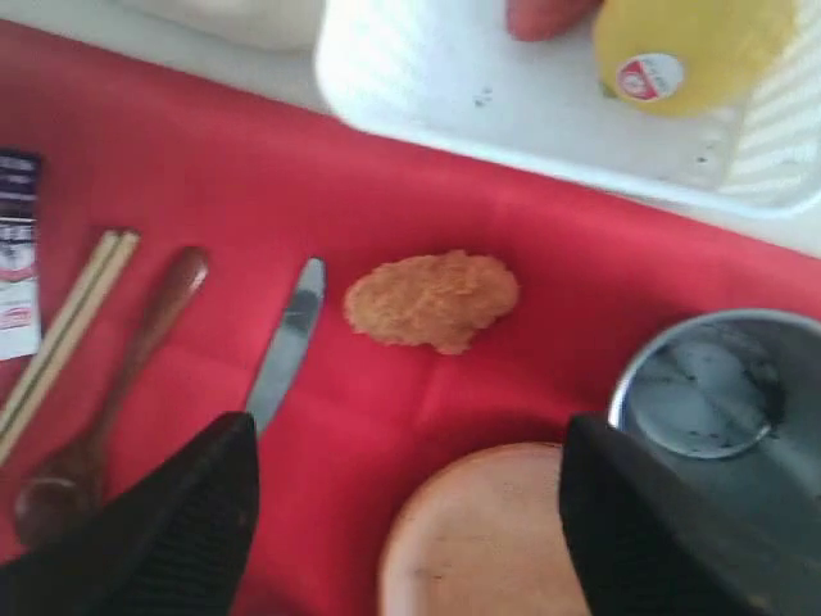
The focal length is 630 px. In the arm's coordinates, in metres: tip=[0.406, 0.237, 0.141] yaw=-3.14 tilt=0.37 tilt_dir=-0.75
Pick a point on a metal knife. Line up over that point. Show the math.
Metal knife: pixel (289, 343)
Spot straight below the gripper: (504, 328)
Error right in the picture ~ -0.099 m
Error up in the picture ~ -0.014 m
Picture right, in the arm's axes = (cos(yaw), sin(yaw)) = (cos(-3.14), sin(-3.14)) = (-1.000, -0.002)
Picture up, in the arm's axes = (-sin(yaw), cos(yaw)) = (0.002, -1.000)
Move = error right * picture right + error up * picture up = -0.099 * (-1.000, -0.002) + (-0.014) * (0.002, -1.000) = (0.099, 0.014) m
New position = tip + move = (0.406, 0.237) + (0.099, 0.014) = (0.505, 0.251) m
Length of the move = sqrt(0.099**2 + 0.014**2) = 0.100 m
Lined up already (within 0.02 m)? 0.100 >= 0.02, so no
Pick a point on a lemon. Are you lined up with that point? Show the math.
Lemon: pixel (671, 57)
Spot straight below the gripper: (504, 328)
Error right in the picture ~ 0.053 m
Error up in the picture ~ 0.097 m
Picture right, in the arm's axes = (cos(yaw), sin(yaw)) = (cos(-3.14), sin(-3.14)) = (-1.000, -0.002)
Picture up, in the arm's axes = (-sin(yaw), cos(yaw)) = (0.002, -1.000)
Move = error right * picture right + error up * picture up = 0.053 * (-1.000, -0.002) + 0.097 * (0.002, -1.000) = (-0.053, -0.097) m
New position = tip + move = (0.406, 0.237) + (-0.053, -0.097) = (0.353, 0.140) m
Length of the move = sqrt((-0.053)**2 + (-0.097)**2) = 0.111 m
Lined up (within 0.02 m)? 0.111 >= 0.02, so no
